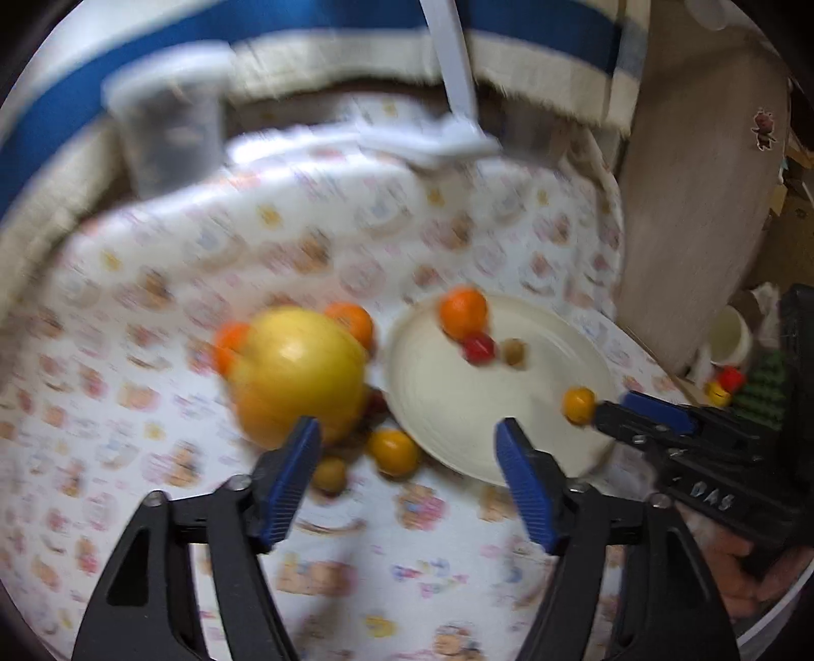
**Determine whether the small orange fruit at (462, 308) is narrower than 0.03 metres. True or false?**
false

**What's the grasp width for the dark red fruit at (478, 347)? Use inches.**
1.1 inches

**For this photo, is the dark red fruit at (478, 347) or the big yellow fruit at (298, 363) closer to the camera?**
the big yellow fruit

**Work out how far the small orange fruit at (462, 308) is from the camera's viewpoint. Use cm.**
25.8 centimetres

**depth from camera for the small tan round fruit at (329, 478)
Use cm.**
16.7 centimetres

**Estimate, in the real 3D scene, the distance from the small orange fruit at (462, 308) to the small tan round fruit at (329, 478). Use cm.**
16.8 centimetres

